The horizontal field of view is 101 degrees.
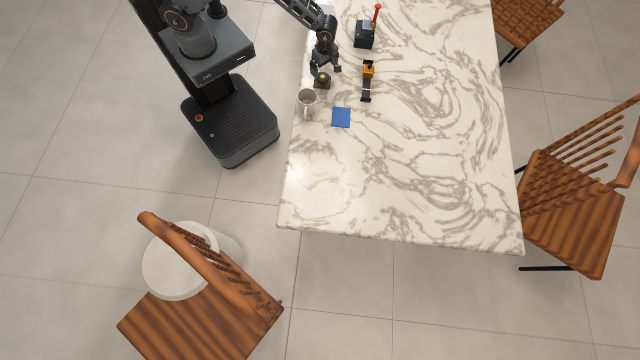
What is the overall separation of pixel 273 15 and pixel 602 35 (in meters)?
2.96

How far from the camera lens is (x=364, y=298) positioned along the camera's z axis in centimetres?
160.8

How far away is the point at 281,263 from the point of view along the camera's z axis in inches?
65.01

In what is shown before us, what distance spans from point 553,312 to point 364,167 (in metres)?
1.61

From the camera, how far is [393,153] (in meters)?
1.11

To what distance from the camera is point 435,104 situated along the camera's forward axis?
120.0cm

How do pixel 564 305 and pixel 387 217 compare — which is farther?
pixel 564 305

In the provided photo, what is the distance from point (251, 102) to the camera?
1.73 m

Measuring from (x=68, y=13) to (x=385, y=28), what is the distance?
264.6 cm

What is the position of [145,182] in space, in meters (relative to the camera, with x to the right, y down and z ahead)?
(-1.161, 0.017, 1.779)

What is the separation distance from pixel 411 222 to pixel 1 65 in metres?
3.11

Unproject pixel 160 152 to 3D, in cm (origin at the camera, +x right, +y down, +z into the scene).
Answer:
(-110.6, -19.1, 185.4)

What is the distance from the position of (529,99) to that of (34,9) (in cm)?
412.2

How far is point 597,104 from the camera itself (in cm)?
216.2

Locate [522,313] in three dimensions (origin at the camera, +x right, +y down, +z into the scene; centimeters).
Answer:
(122.7, 80.9, 162.1)

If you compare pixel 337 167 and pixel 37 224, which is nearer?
pixel 337 167

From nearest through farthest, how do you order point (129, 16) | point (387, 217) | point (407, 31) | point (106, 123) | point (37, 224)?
point (387, 217), point (407, 31), point (37, 224), point (106, 123), point (129, 16)

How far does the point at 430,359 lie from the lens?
1.52m

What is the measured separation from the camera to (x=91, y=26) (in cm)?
218.6

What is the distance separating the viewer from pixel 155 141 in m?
1.88

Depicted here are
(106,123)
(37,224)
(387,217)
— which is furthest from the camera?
(106,123)

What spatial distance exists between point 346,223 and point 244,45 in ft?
2.84

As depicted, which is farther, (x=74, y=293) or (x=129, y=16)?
(x=129, y=16)
